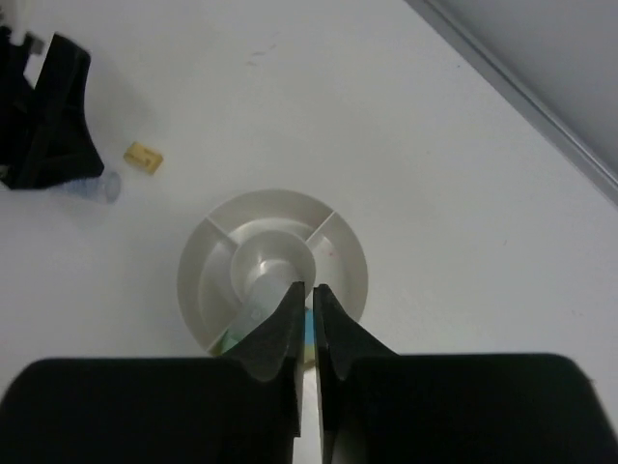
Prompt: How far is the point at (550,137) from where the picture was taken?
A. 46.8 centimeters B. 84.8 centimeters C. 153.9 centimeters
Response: A. 46.8 centimeters

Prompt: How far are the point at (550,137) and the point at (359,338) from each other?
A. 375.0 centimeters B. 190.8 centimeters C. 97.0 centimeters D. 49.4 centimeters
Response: D. 49.4 centimeters

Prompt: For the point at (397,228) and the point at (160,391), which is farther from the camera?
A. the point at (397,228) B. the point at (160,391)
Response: A. the point at (397,228)

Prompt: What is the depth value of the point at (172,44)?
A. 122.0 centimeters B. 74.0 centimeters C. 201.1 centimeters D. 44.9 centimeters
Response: D. 44.9 centimeters

